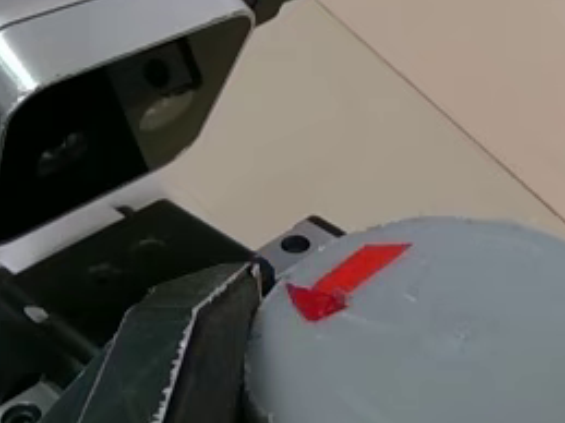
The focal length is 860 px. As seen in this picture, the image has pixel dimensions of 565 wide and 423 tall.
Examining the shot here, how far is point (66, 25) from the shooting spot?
0.375 ft

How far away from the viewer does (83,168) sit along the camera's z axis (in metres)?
0.14

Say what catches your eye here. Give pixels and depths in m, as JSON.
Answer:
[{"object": "grey lid", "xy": [459, 391], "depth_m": 0.087}]

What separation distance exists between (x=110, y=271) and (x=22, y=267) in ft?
0.05

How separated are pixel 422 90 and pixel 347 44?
0.07 m

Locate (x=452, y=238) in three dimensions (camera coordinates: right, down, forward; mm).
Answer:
(21, 3, 105)

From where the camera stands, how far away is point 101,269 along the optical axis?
159 millimetres

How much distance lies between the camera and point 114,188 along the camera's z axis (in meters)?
0.15

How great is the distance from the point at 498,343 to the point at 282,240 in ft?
0.29

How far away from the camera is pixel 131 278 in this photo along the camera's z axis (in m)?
0.16

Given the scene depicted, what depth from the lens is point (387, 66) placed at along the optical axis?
52.6cm

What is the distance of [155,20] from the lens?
0.12 metres

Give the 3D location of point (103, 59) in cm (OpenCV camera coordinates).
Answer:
(-2.3, -2.0, 11.4)

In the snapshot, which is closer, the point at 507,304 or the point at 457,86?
the point at 507,304

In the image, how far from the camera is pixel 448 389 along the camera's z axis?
0.285 ft

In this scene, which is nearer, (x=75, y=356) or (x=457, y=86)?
(x=75, y=356)

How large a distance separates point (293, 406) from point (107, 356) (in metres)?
0.02
